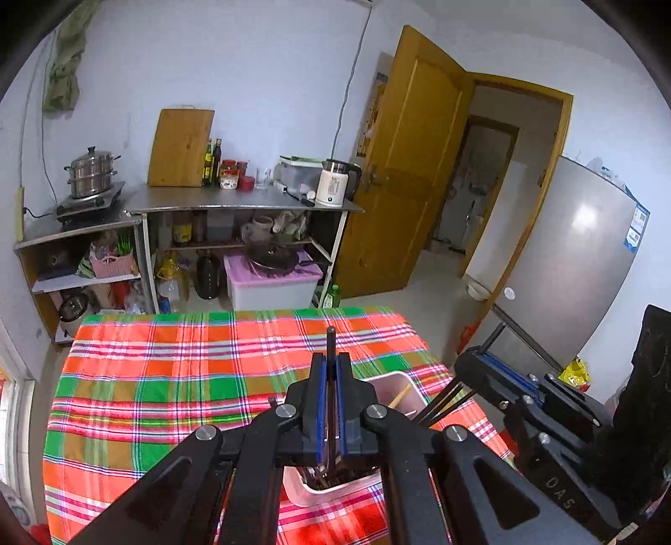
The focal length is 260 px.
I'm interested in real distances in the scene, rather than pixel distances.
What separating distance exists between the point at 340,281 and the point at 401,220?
2.022 feet

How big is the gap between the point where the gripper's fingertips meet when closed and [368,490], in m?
0.277

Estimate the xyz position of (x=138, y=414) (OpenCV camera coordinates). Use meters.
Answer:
(-0.277, 0.173, 0.258)

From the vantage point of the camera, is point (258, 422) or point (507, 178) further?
point (507, 178)

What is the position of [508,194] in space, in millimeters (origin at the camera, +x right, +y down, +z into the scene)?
(1926, -1082, 2185)

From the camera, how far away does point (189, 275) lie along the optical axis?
145.8 cm

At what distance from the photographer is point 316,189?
54.00 inches

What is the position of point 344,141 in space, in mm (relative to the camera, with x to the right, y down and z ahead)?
(83, -1036, 1542)

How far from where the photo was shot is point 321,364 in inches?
4.29

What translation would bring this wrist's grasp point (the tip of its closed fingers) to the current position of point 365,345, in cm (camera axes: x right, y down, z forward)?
(6.6, 7.2, 38.7)

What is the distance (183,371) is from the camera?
1.167 feet

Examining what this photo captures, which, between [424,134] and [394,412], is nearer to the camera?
[394,412]

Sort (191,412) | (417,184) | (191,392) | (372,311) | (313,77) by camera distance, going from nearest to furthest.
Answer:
(191,412)
(191,392)
(372,311)
(313,77)
(417,184)

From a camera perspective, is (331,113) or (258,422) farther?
(331,113)

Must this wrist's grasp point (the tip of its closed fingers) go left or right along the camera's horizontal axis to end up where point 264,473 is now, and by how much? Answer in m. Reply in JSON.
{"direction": "left", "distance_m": 0.018}

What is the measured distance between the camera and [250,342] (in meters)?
0.457

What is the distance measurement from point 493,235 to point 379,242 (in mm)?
1676

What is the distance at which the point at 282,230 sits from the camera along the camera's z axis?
155.9cm

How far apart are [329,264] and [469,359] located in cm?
143.1

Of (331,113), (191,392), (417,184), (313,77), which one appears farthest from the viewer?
(417,184)

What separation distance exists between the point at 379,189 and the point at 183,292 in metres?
1.366

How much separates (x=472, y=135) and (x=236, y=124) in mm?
3088

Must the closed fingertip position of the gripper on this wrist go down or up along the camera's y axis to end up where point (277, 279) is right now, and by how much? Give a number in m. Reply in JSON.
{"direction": "up", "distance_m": 0.106}

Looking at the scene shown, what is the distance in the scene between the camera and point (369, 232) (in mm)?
1657

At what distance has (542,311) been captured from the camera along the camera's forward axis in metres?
0.823

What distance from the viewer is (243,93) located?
1056 mm

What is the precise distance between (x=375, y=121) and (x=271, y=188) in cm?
72.4
